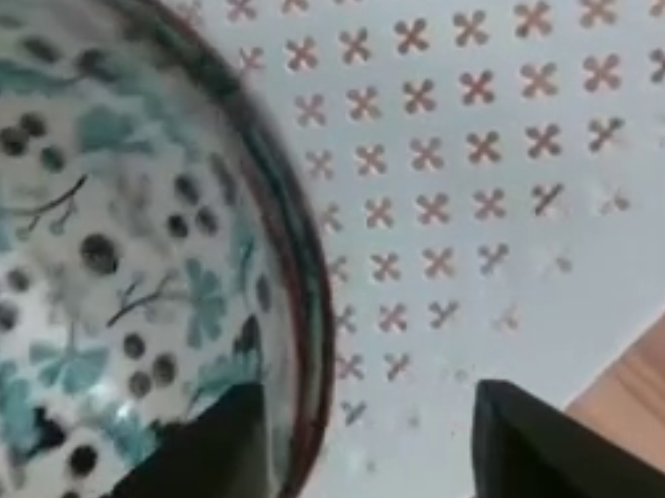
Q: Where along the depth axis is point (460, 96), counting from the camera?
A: 163 mm
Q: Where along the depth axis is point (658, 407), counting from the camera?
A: 309 mm
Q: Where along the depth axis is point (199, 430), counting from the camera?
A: 87 mm
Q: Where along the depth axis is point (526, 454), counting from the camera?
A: 84 mm
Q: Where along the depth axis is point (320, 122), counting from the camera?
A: 173 mm
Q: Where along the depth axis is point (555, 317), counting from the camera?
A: 169 mm
